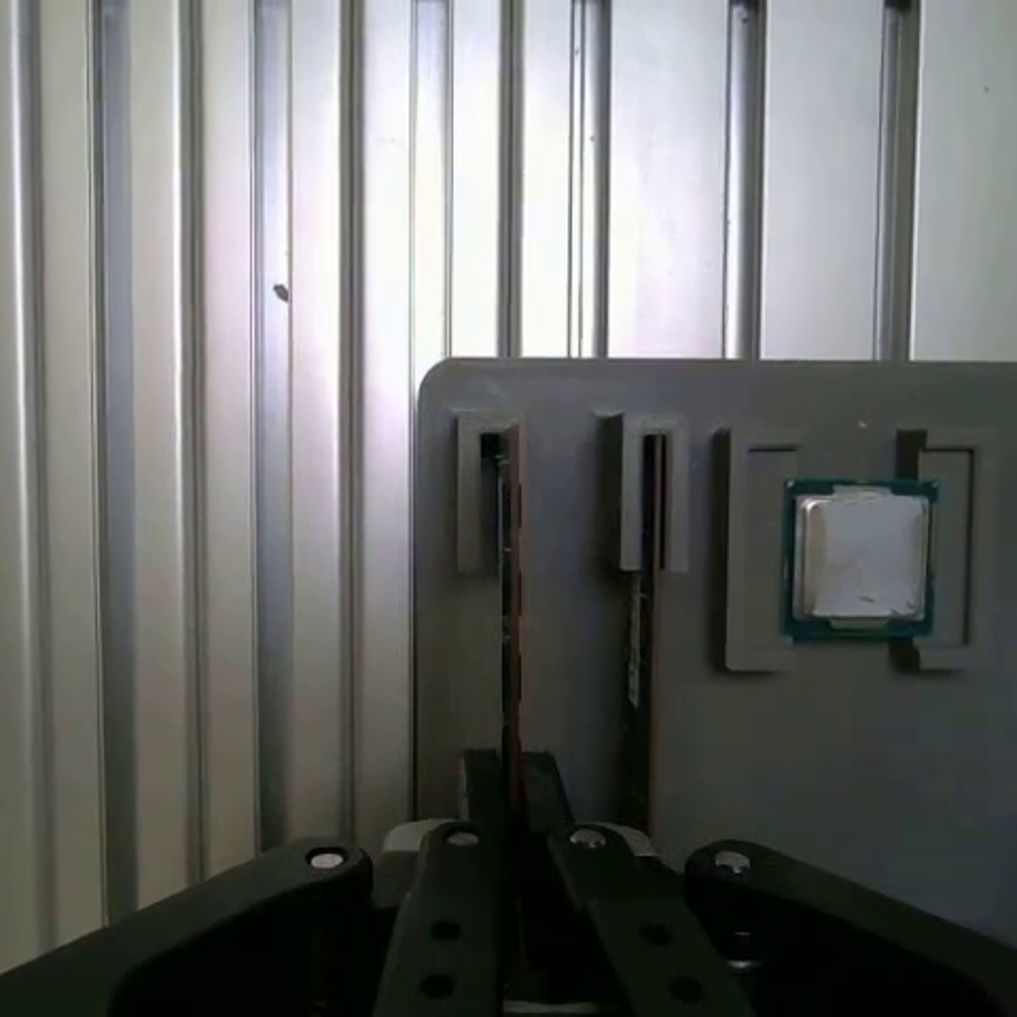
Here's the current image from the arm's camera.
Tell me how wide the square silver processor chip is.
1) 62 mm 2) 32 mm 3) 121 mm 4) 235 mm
2
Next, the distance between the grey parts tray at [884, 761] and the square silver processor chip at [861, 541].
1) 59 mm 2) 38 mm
1
